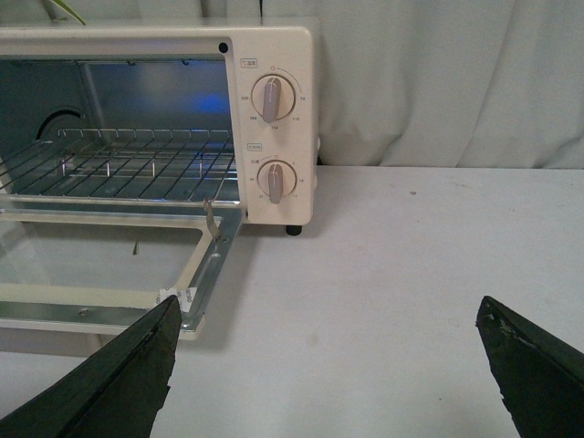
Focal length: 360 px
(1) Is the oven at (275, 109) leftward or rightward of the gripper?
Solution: left
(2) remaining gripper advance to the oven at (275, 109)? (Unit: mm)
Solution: 228
